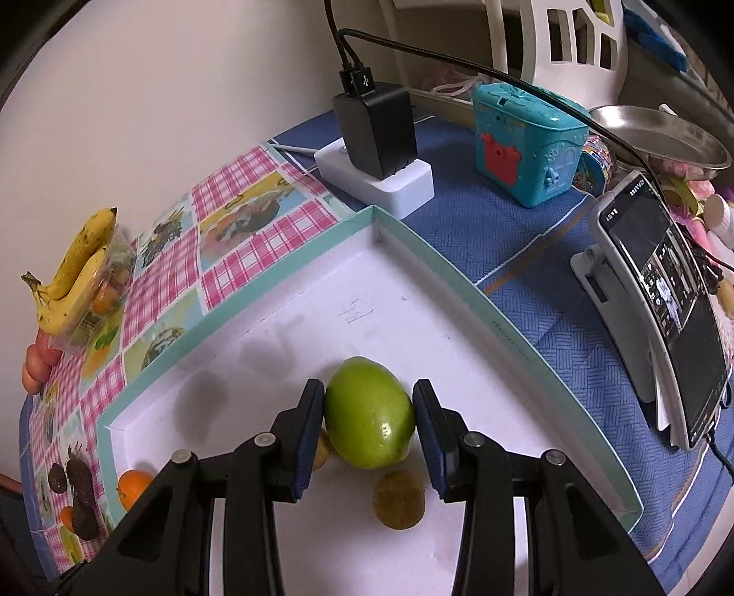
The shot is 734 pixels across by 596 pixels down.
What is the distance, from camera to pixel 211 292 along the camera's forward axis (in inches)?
7.80

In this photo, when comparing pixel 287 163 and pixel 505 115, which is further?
pixel 287 163

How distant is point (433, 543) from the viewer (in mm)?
94

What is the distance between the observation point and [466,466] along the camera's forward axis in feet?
0.228

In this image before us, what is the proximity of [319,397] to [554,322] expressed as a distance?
0.423 feet

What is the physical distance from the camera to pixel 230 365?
0.545 feet

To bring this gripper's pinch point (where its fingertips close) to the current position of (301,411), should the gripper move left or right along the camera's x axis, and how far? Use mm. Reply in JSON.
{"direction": "left", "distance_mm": 24}

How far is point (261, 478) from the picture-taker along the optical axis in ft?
0.197

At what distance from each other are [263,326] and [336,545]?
13.7cm

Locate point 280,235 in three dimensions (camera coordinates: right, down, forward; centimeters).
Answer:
(-6.7, -6.1, 20.6)

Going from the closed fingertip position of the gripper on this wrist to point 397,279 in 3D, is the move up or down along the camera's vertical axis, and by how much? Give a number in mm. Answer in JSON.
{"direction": "up", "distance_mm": 57}

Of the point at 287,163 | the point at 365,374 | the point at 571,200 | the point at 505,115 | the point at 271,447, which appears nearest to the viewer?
the point at 271,447

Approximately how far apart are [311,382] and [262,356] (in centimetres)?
6.5

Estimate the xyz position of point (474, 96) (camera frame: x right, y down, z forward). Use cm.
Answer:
(8.0, -16.0, 14.9)

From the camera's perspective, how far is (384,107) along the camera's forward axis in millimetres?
138

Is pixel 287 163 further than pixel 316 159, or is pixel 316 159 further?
pixel 287 163

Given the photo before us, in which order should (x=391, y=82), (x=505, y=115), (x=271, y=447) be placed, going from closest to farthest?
(x=271, y=447), (x=505, y=115), (x=391, y=82)

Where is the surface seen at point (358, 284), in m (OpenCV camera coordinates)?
(-0.005, -0.019, 0.172)

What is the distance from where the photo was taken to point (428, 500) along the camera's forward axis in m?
0.106

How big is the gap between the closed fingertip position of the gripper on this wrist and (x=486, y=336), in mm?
64

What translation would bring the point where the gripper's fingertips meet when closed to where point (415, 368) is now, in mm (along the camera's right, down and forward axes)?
(24, -9, 9)

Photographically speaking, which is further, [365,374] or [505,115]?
[505,115]

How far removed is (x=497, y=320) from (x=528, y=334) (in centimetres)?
3.3

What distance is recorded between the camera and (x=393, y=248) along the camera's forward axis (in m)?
0.173

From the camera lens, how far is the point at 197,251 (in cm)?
23.7

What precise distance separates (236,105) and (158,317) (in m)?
0.312
